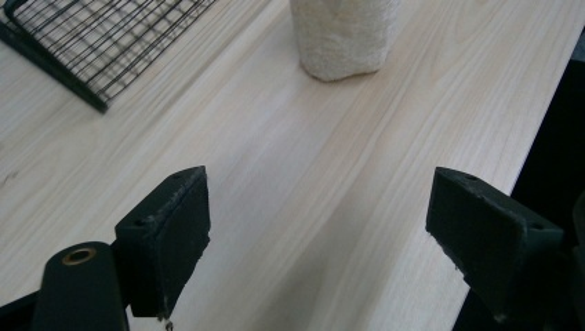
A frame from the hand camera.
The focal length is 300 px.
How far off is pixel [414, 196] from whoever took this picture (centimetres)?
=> 17.2
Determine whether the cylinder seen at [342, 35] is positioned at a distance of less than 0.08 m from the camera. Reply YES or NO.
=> NO
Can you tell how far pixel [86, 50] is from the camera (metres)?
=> 0.226
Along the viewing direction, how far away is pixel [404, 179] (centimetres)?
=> 17.6
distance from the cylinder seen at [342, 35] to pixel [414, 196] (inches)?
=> 3.9
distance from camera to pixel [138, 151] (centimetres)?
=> 19.4
